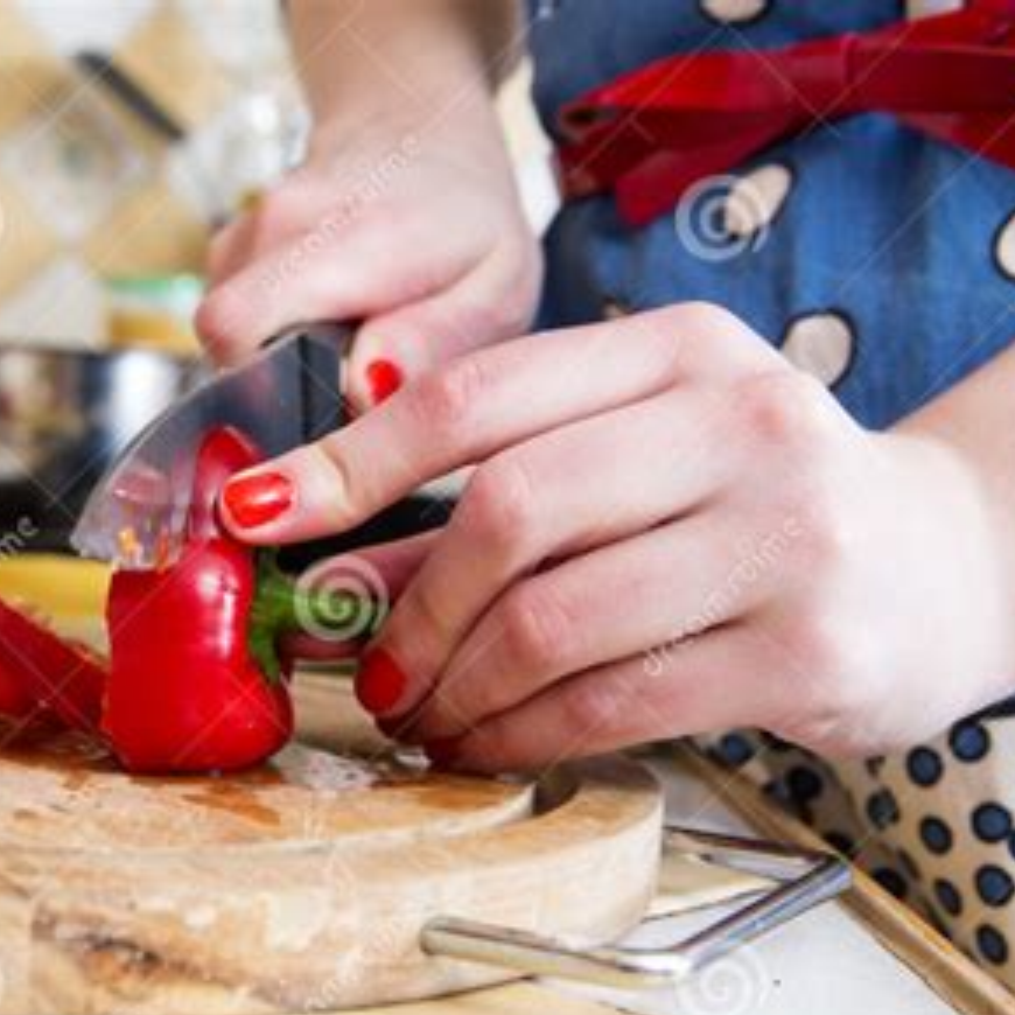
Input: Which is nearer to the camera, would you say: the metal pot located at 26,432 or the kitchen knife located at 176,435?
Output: kitchen knife
